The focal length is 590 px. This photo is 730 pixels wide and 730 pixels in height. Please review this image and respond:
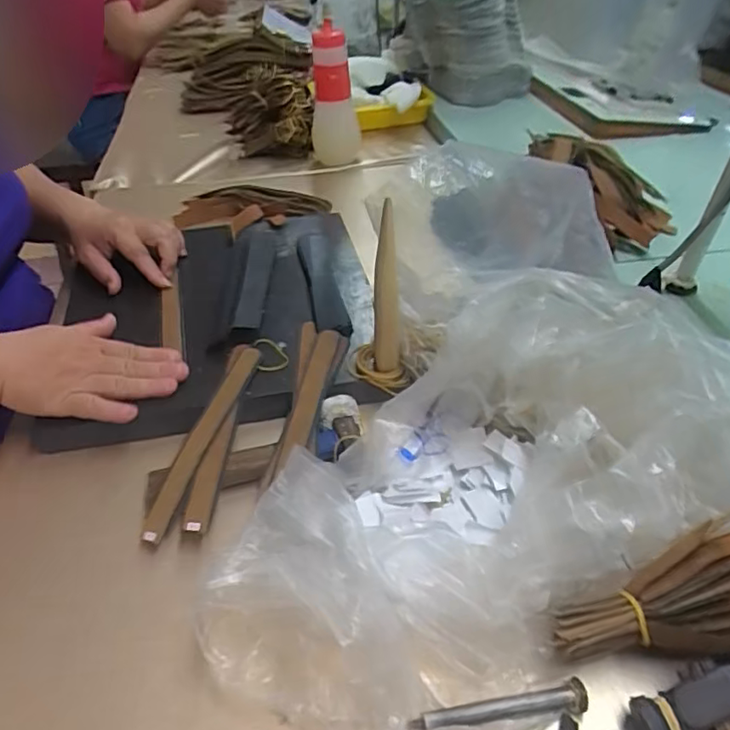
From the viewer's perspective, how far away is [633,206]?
62.0cm

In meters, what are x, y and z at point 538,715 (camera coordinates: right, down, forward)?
(0.092, 0.187, 0.313)

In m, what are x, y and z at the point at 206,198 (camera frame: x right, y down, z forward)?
(-0.194, -0.203, 0.717)

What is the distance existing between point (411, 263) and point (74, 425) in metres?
0.315

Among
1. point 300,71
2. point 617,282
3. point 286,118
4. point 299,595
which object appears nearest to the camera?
point 299,595

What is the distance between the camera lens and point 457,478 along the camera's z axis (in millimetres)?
425

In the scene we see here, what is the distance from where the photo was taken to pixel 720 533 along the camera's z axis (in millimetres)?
335

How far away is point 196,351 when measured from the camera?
505mm

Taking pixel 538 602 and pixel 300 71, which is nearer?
pixel 538 602

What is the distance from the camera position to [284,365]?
495 mm

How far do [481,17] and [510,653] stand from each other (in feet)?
2.704

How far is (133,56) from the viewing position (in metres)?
1.287

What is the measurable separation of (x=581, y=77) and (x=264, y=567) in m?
0.936

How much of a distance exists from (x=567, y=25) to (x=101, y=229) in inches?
34.15

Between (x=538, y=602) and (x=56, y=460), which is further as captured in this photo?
(x=56, y=460)

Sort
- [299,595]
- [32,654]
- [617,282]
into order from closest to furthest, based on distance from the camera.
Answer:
[299,595], [32,654], [617,282]

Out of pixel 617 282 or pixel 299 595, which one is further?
pixel 617 282

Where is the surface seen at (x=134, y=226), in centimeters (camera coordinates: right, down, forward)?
(-23.1, -13.8, 58.6)

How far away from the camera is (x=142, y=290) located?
22.45 inches

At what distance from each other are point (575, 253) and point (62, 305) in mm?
524

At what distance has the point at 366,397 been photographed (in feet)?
1.600

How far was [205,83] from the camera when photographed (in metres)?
0.952

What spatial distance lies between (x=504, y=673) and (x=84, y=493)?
1.029 ft
